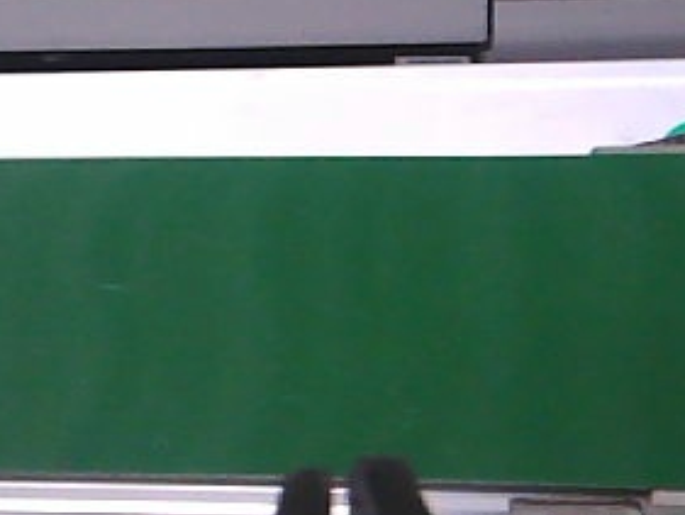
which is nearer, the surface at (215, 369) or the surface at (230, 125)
The surface at (215, 369)
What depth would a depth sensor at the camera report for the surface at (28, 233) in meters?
About 0.413 meters
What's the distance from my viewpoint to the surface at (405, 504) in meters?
About 0.104 meters
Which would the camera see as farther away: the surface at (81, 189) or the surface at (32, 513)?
The surface at (81, 189)
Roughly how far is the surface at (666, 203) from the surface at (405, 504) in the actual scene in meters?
About 0.319 meters
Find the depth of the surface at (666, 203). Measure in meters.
About 0.403 meters
